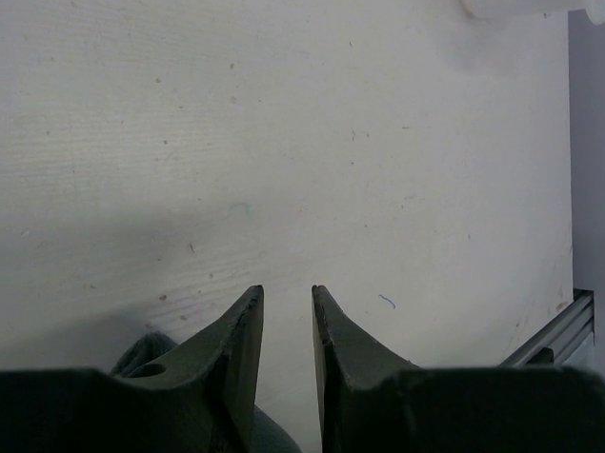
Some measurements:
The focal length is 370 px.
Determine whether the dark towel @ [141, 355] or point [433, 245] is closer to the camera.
The dark towel @ [141, 355]
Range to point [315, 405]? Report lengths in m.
0.26 m
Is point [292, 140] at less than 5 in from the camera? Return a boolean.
False
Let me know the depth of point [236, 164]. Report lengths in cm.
22 cm
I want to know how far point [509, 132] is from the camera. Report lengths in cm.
42 cm
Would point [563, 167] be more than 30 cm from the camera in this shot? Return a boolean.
True
